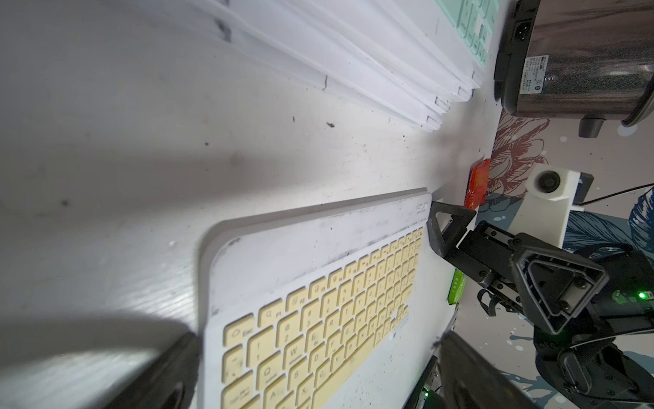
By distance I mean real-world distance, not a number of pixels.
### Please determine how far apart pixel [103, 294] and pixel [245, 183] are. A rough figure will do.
Around 5 cm, point to point.

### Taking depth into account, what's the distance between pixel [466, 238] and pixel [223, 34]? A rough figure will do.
Close to 34 cm.

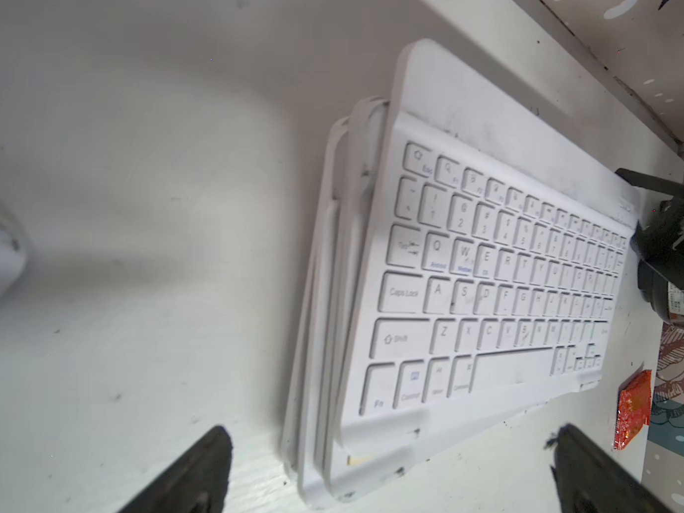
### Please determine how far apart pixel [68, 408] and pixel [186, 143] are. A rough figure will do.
Around 9 cm, point to point.

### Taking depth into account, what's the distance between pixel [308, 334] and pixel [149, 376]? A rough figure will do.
Close to 6 cm.

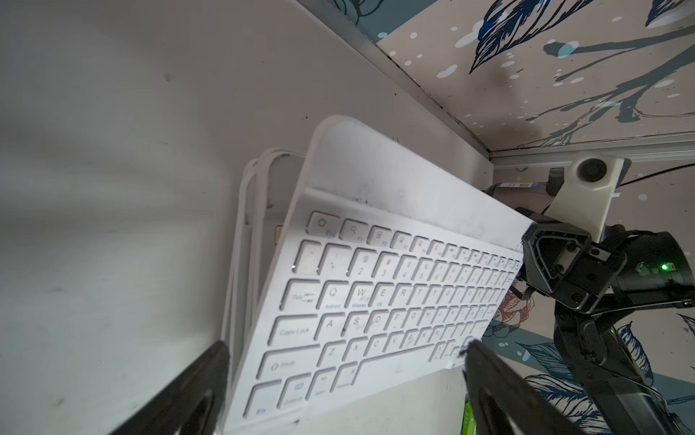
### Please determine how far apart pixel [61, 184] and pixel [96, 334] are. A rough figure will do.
Around 6 cm, point to point.

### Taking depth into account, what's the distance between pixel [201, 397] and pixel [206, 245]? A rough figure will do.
Close to 8 cm.

